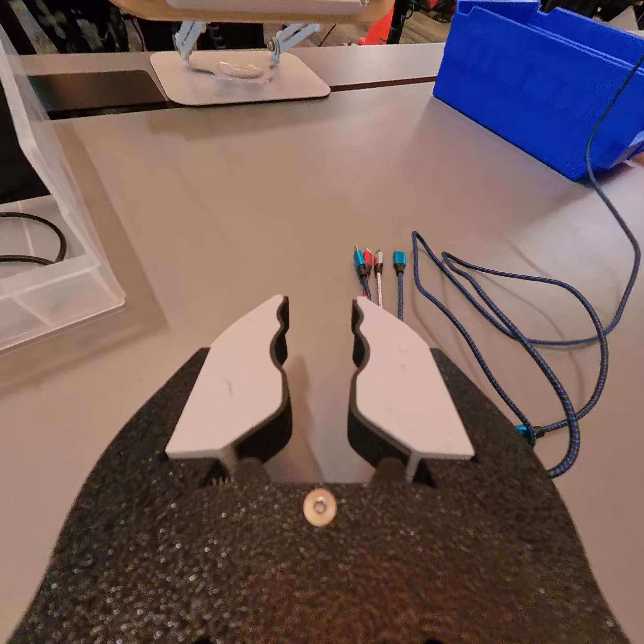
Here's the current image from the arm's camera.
please estimate depth for pixel (585,248)
I need it in meters. Format: JSON

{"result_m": 0.282}

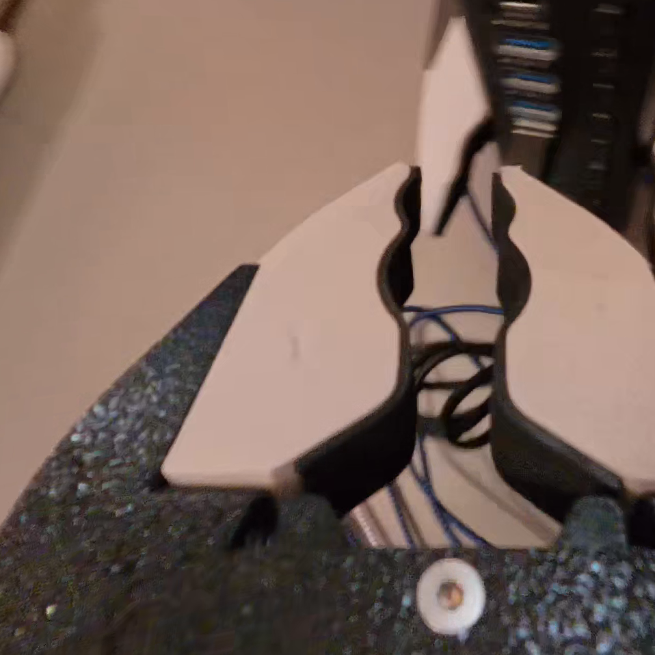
please estimate depth for pixel (357,454)
I need it in meters. Format: JSON

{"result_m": 0.073}

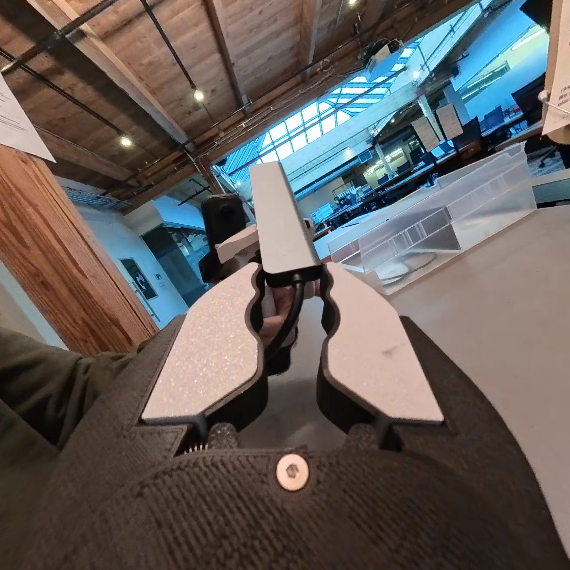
please estimate depth for the hub located at (281,218)
I need it in meters. Format: JSON

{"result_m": 0.159}

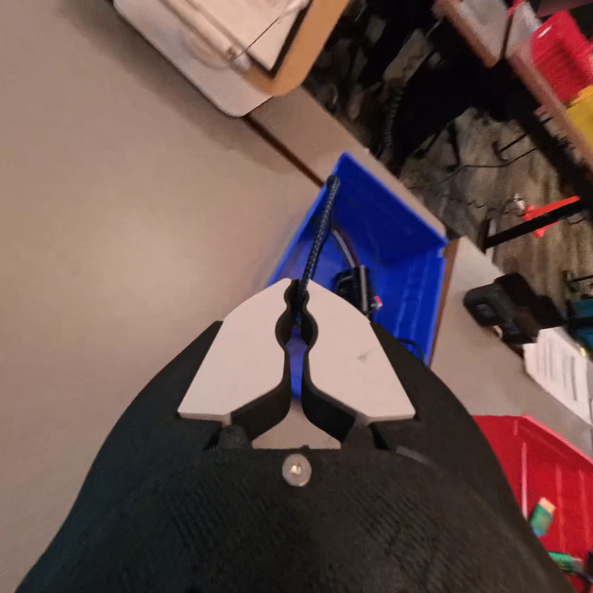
please estimate depth for pixel (544,36)
I need it in meters. Format: JSON

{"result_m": 1.082}

